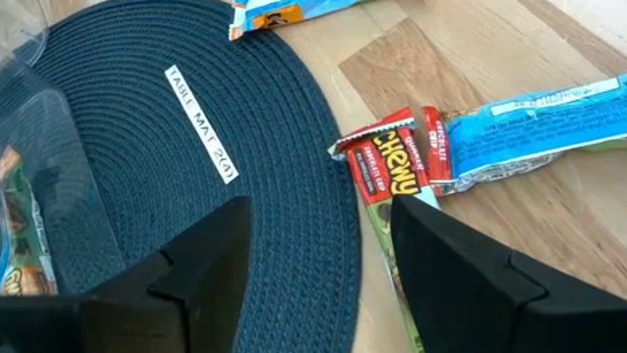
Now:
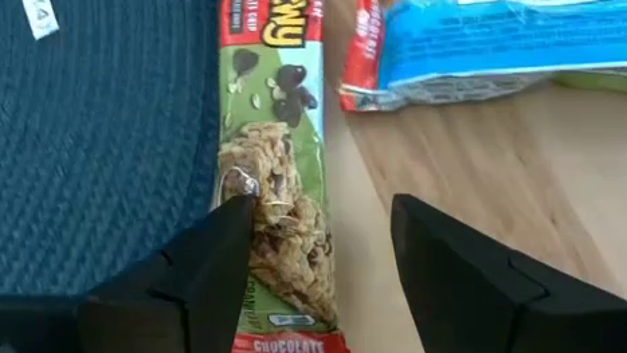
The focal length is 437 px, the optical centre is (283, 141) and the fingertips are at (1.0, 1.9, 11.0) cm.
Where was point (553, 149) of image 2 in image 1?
[588, 196]
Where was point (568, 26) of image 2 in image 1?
[566, 120]
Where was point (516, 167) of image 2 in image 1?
[564, 213]
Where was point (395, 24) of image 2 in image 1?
[455, 134]
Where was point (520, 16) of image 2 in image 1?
[534, 118]
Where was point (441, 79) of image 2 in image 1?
[492, 167]
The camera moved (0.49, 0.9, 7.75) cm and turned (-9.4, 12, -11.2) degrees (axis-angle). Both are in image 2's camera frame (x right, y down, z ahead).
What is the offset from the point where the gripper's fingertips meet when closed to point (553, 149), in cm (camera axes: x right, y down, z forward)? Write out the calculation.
Match in image 1: (588, 196)
Lens distortion: small
With the camera's turn undone = (588, 196) rotated by (9.4, -12, 11.2) degrees = (457, 165)
Disparity in x = 457 − 553 = -96 px
Pixels from centre = 457 − 283 = 174 px
Depth = (focal length × move right − pixels from centre × move ahead) ÷ disparity = (437 × 0.49 − 174 × 7.75) ÷ (-96) = (214.13 − 1348.5) ÷ (-96) = -1134.37 ÷ (-96) = 11.8 cm
Right of the camera = (x − centre x) × depth ÷ focal length = (553 − 283) × 11.8 ÷ 437 = 7.3 cm
Down from the camera = (y − centre y) × depth ÷ focal length = (149 − 141) × 11.8 ÷ 437 = 0.2 cm
Offset = (right, down, depth) − fingertips = (7.3, 0.2, 11.8) − (1.0, 1.9, 11.0) = (6.3, -1.7, 0.8) cm
If I closed now, would that point be between the fingertips? no
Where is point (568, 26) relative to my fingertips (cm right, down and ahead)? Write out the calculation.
Match in image 1: (566, 120)
Lens distortion: small
With the camera's turn undone = (566, 120) rotated by (9.4, -12, 11.2) degrees = (458, 96)
Disparity in x = 458 − 568 = -110 px
Pixels from centre = 458 − 283 = 175 px
Depth = (focal length × move right − pixels from centre × move ahead) ÷ disparity = (437 × 0.49 − 175 × 7.75) ÷ (-110) = (214.13 − 1356.25) ÷ (-110) = -1142.12 ÷ (-110) = 10.4 cm
Right of the camera = (x − centre x) × depth ÷ focal length = (568 − 283) × 10.4 ÷ 437 = 6.8 cm
Down from the camera = (y − centre y) × depth ÷ focal length = (26 − 141) × 10.4 ÷ 437 = -2.7 cm
Offset = (right, down, depth) − fingertips = (6.8, -2.7, 10.4) − (1.0, 1.9, 11.0) = (5.8, -4.6, -0.6) cm
If I closed now, would that point be between the fingertips? no
